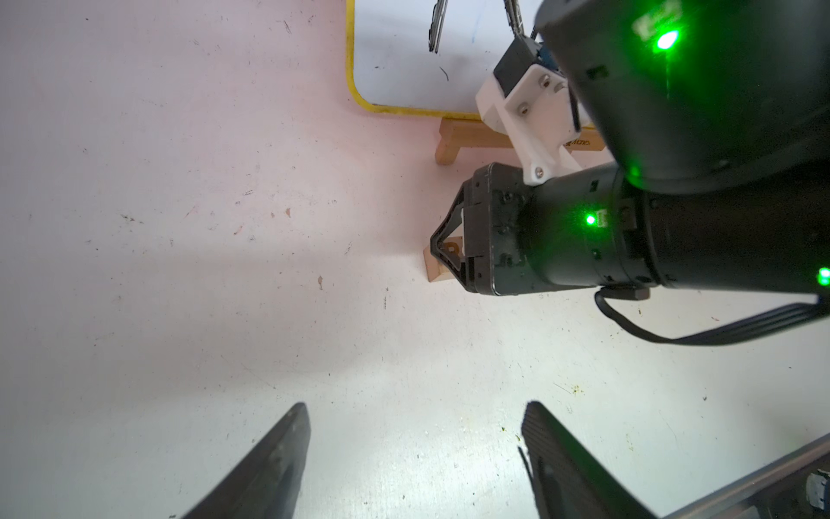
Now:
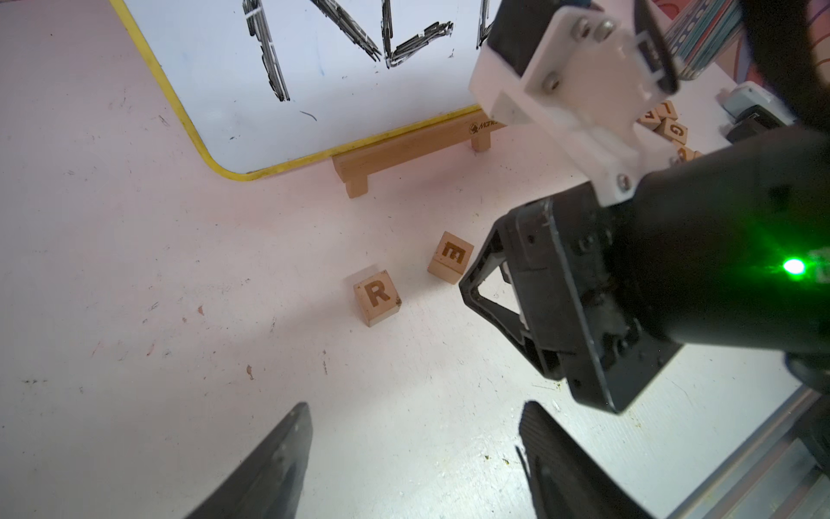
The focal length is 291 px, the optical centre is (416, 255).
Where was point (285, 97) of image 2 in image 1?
[434, 49]
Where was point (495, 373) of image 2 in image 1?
[525, 361]
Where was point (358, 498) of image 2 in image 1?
[390, 423]
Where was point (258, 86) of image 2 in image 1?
[418, 30]
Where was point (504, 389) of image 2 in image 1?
[529, 377]
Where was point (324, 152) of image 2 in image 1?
[441, 111]
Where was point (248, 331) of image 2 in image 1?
[325, 246]
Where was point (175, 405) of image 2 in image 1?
[251, 287]
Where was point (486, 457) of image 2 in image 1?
[503, 428]
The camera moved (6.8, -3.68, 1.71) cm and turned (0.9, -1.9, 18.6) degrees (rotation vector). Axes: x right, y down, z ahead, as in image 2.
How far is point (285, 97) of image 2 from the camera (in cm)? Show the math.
Same point in image 1: (434, 49)
Lens distortion: small, but non-square pixels can throw off triangulation
Depth by eye ≈ 20.8 cm
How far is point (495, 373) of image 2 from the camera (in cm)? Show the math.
Same point in image 1: (525, 361)
Lens distortion: small
With the camera's turn undone = (525, 361) rotated by (-0.9, 1.9, -18.6) degrees = (566, 325)
Parallax in x = 566 − 495 = 71 px
Pixels from centre = 566 − 416 = 150 px
Depth = (focal length × move right − pixels from centre × move ahead) / parallax = (291 × 6.8 − 150 × 1.71) / 71 = (1978.8 − 256.5) / 71 = 1722.3 / 71 = 24.3 cm
